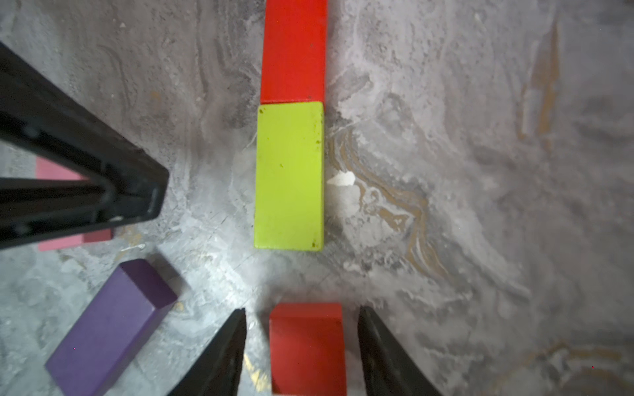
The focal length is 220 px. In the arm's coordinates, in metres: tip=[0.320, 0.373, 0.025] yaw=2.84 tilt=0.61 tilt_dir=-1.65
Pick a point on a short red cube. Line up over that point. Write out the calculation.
Short red cube: pixel (306, 346)
Spot straight below the gripper: (306, 321)
Gap right in the image ≈ 0.002 m
Gap up in the image ≈ -0.006 m
Image right, in the arm's axes = (cos(yaw), sin(yaw)) = (cos(2.84), sin(2.84)) = (-0.955, 0.297)
Image up, in the arm's axes = (-sin(yaw), cos(yaw)) = (-0.297, -0.955)
Move = gap right × image right + gap up × image up = 0.002 × (-0.955, 0.297) + (-0.006) × (-0.297, -0.955) = (0.000, 0.006) m
Goal = tip + move = (0.320, 0.373) + (0.000, 0.006) = (0.320, 0.379) m
Length of the move = √(0.000² + 0.006²) = 0.006 m
Already lined up (within 0.02 m)? 0.006 < 0.02, so yes
